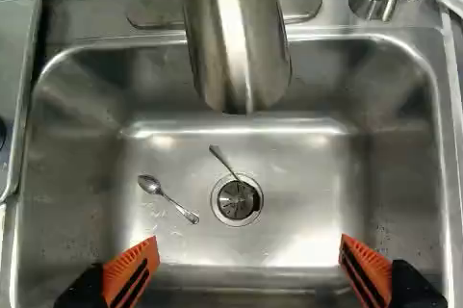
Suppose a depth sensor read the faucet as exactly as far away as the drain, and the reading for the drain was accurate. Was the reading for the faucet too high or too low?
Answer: too high
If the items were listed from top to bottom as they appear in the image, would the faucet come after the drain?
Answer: no
